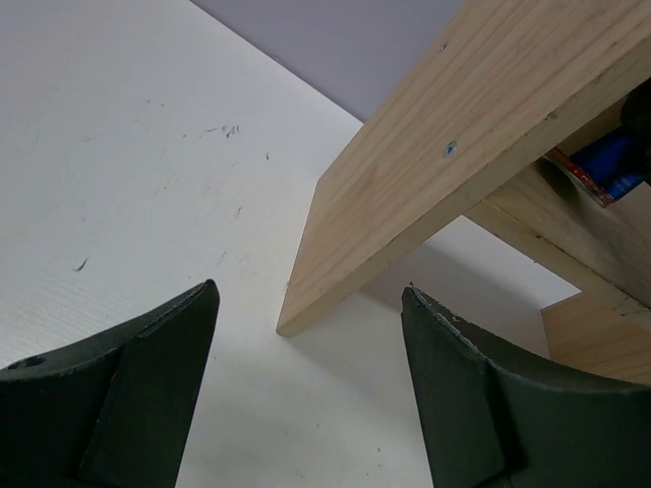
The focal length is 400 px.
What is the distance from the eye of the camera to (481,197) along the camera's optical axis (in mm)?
192

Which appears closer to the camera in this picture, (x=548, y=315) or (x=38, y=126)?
(x=38, y=126)

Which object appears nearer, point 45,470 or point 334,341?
point 45,470

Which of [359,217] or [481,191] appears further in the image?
[359,217]

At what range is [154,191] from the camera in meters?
0.347

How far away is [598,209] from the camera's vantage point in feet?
0.885

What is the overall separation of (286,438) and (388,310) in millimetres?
173

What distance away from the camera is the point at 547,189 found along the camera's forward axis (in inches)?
9.46

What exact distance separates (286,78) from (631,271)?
0.443 metres

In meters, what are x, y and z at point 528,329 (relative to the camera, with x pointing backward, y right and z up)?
(-0.535, 0.277, -0.113)

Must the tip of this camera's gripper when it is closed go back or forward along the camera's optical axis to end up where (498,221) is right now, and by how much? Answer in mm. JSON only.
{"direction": "forward", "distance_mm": 52}

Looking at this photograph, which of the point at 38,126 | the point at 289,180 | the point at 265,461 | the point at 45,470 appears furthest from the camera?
the point at 289,180

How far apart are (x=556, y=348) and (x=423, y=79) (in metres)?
0.418

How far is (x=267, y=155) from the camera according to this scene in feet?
1.446

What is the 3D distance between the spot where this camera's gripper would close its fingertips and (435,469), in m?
0.070

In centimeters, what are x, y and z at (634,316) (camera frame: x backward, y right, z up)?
(-23.8, 18.7, -4.2)

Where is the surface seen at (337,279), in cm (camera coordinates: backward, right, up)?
(-27.4, 0.9, -2.2)

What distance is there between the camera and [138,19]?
441 millimetres

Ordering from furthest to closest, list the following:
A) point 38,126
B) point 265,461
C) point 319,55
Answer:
1. point 319,55
2. point 38,126
3. point 265,461

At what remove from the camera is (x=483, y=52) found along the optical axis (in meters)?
0.233

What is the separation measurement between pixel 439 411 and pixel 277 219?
1.046ft

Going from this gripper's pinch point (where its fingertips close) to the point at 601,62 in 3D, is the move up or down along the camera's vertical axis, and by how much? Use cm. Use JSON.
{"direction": "up", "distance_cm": 8.5}

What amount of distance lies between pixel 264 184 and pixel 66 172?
17.7cm

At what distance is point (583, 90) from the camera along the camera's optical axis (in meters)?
0.147

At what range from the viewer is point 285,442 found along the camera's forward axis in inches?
11.82

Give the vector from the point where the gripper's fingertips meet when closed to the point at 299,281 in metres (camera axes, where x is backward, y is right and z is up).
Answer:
(-0.196, -0.015, -0.012)

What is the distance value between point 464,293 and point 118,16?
51.2cm
